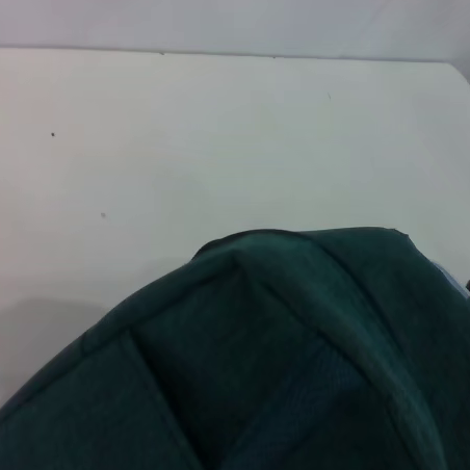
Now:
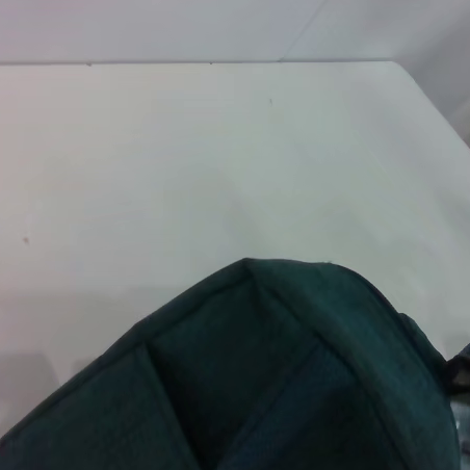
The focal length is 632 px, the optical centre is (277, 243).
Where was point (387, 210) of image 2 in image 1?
[439, 210]
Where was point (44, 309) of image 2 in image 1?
[117, 282]
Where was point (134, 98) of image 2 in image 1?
[202, 88]
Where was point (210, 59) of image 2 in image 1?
[274, 54]
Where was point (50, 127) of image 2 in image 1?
[125, 111]
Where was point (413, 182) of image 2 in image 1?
[466, 184]
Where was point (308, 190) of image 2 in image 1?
[363, 186]
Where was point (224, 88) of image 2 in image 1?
[286, 82]
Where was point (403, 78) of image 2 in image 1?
[459, 80]
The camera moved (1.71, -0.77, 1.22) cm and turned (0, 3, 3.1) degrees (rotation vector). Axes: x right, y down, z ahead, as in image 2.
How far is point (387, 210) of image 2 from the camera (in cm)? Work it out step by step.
Same point in image 1: (439, 210)
Lens distortion: small
Corrected for the turn = (439, 210) rotated by (0, -3, -3.1) degrees = (402, 203)
Shift in x = 402 − 387 = 15 px
Pixels from centre = 402 − 277 = 125 px
Depth = (focal length × move right − pixels from centre × move ahead) / shift = (632 × 1.71 − 125 × 1.22) / 15 = (1080.72 − 152.5) / 15 = 928.22 / 15 = 61.9 cm
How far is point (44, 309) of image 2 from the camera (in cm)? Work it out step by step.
Same point in image 1: (117, 282)
Lens distortion: small
Corrected for the turn = (117, 282) rotated by (0, -3, -3.1) degrees = (84, 292)
Shift in x = 84 − 44 = 40 px
Pixels from centre = 84 − 277 = -193 px
Depth = (focal length × move right − pixels from centre × move ahead) / shift = (632 × 1.71 − (-193) × 1.22) / 40 = (1080.72 − (-235.46)) / 40 = 1316.18 / 40 = 32.9 cm
